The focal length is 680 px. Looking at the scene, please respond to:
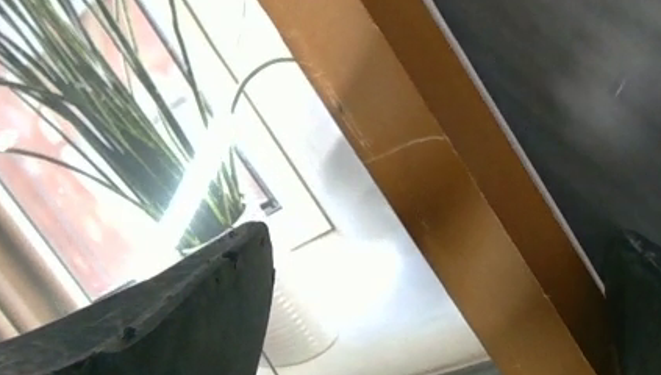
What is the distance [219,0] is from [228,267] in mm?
74

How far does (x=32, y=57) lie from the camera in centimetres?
20.4

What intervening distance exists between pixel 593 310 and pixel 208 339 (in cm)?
7.1

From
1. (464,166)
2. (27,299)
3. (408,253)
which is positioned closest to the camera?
(464,166)

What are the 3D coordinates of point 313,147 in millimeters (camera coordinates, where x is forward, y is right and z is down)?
(174, -4, -10)

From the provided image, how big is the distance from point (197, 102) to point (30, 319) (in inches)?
4.50

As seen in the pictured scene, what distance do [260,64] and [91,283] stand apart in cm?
10.2

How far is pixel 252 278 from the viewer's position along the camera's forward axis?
0.141m

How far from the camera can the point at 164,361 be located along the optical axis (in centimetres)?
10.0

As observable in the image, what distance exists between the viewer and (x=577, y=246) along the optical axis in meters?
0.129

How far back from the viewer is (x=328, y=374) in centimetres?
20.3

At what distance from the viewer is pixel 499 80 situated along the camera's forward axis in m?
0.136

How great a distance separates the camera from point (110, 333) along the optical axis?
93 millimetres

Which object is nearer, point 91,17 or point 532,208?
point 532,208

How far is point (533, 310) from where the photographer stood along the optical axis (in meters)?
0.124

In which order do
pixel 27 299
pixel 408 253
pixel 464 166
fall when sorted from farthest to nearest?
pixel 27 299
pixel 408 253
pixel 464 166

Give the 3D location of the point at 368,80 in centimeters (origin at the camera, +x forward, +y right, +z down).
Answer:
(12.1, 0.7, -1.9)

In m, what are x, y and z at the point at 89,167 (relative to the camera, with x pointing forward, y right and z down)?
(0.211, -0.068, -0.006)

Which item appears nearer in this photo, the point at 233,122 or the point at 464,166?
the point at 464,166

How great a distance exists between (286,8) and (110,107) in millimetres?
92

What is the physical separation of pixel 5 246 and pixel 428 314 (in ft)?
0.483

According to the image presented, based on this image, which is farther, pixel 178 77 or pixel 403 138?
pixel 178 77

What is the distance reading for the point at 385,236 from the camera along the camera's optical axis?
17.5 centimetres
